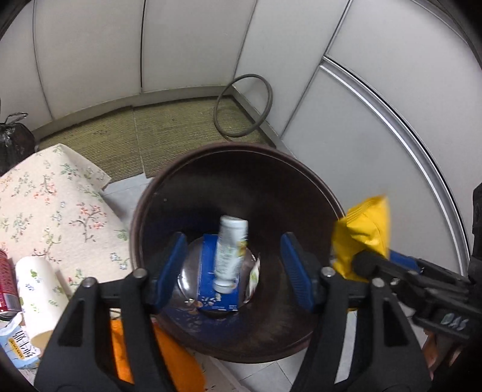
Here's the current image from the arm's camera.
Say the depth of the spot at (312, 160).
Options: 50.8 centimetres | 28.1 centimetres
50.8 centimetres
How long would a straight line from the dark brown round bin seen at (302, 186) to the spot at (131, 140) be?
Options: 28.1 centimetres | 57.2 centimetres
57.2 centimetres
Depth reading at the dark brown round bin seen at (302, 186)?
Options: 15.2 centimetres | 8.8 centimetres | 26.1 centimetres
26.1 centimetres
How far away from the viewer does the spot at (226, 123) sit?
Options: 139.8 centimetres | 72.2 centimetres
72.2 centimetres
Check: the spot at (333, 224) nearer than 45 centimetres to camera?
Options: No | Yes
Yes
Which is the more faraway one, the spot at (307, 53) or the spot at (119, 66)?
Options: the spot at (307, 53) | the spot at (119, 66)
the spot at (119, 66)
